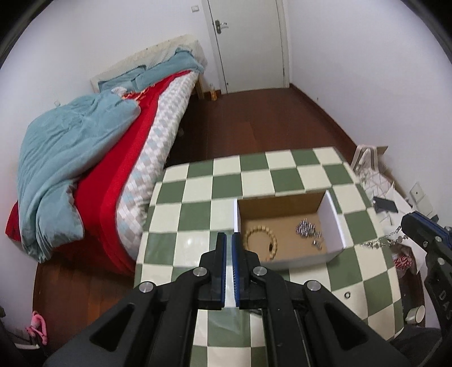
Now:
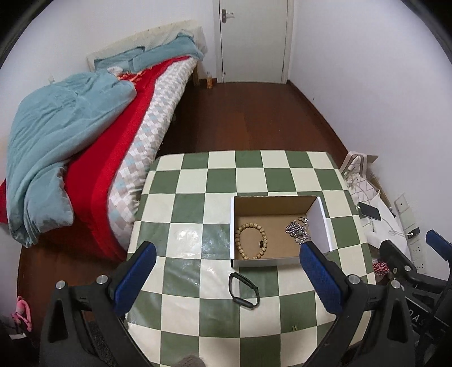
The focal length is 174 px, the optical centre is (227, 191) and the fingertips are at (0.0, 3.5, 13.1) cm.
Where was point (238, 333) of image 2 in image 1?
[249, 342]
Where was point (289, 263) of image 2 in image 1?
[301, 265]
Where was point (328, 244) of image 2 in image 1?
[342, 241]
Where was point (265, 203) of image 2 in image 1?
[272, 204]
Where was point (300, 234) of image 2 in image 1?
[311, 234]
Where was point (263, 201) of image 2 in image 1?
[269, 202]
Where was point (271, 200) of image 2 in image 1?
[278, 200]
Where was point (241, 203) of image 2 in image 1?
[246, 206]
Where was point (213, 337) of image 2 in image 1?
[223, 347]
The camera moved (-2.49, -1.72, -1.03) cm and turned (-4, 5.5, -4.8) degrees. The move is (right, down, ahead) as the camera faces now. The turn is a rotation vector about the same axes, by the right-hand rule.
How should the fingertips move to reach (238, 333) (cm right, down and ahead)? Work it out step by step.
Match in image 1: (249, 342)
Lens distortion: noticeable, but triangulation still works here
Without the rotation = (249, 342) rotated by (4, -5.5, 4.8) degrees = (220, 322)
Disparity in x = 220 − 238 = -18 px
Pixels from centre = 220 − 227 = -7 px
Depth = (focal length × move right − pixels from centre × move ahead) ÷ disparity = (174 × (-2.49) − (-7) × (-1.03)) ÷ (-18) = (-433.26 − 7.21) ÷ (-18) = -440.47 ÷ (-18) = 24.5 cm
Right of the camera ≈ 2.1 cm
Down from the camera ≈ 26.5 cm
From the fingertips = (right, down, depth) − fingertips = (2.1, 26.5, 24.5) − (0.0, 3.5, 13.1) = (2.1, 23.0, 11.4) cm
Would closing now pinch that exact spot? no
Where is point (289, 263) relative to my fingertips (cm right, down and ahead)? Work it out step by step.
Match in image 1: (301, 265)
Lens distortion: too large to triangulate
Depth ≈ 30.1 cm
Right of the camera ≈ 12.1 cm
Down from the camera ≈ 13.9 cm
From the fingertips = (right, down, depth) − fingertips = (12.1, 13.9, 30.1) − (0.0, 3.5, 13.1) = (12.1, 10.4, 17.0) cm
Would closing now pinch that exact spot? no
